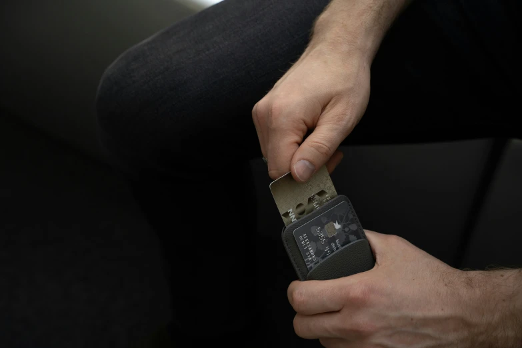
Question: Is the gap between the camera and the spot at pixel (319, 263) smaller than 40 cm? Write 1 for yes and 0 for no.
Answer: 0

